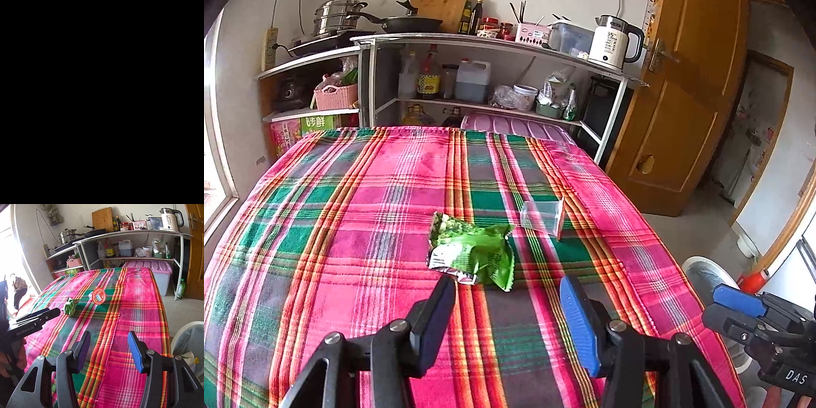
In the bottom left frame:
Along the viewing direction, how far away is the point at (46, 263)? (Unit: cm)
Close to 121.6 centimeters.

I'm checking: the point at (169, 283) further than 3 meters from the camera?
Nope

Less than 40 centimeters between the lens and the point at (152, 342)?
Yep

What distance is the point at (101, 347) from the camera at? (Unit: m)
Roughly 0.174 meters from the viewpoint.

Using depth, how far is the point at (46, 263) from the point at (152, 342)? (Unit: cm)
It comes to 160.2 centimeters.

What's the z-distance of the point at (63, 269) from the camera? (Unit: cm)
124.7 centimeters from the camera.

